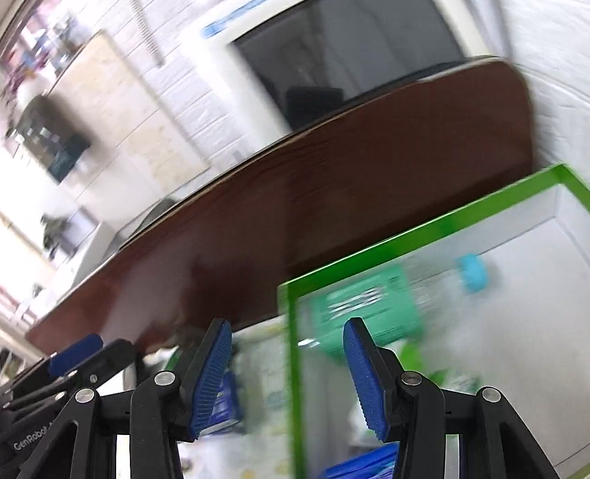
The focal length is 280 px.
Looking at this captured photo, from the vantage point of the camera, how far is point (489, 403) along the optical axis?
0.056 metres

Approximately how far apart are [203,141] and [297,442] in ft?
2.286

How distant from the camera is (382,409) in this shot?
0.065m

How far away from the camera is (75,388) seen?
10.6cm

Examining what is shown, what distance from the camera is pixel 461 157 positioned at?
16.6 cm

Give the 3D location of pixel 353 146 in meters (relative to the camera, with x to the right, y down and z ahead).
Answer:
(0.036, -0.057, 0.163)

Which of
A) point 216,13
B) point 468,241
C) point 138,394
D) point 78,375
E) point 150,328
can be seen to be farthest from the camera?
point 150,328

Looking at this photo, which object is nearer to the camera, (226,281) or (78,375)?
(78,375)

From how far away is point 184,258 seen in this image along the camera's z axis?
218 mm

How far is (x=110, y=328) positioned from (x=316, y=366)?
267mm

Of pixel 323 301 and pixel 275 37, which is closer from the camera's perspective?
pixel 275 37

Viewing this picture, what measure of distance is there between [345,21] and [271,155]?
11.4 cm

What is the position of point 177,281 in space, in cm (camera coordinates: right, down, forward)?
(-10.5, 3.6, 23.5)

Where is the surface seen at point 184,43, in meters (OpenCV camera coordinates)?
(-0.082, -0.150, 0.166)

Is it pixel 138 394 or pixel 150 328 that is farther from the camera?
pixel 150 328

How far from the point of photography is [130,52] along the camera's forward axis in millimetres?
480

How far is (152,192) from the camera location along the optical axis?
2.462ft

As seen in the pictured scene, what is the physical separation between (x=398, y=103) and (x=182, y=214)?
6.32 inches

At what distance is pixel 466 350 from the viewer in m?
0.176

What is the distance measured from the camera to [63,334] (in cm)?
32.3

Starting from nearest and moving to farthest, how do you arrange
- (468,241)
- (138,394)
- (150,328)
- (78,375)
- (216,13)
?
1. (138,394)
2. (78,375)
3. (216,13)
4. (468,241)
5. (150,328)

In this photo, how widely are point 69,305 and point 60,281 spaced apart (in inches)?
30.60

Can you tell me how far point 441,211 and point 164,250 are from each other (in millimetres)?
220
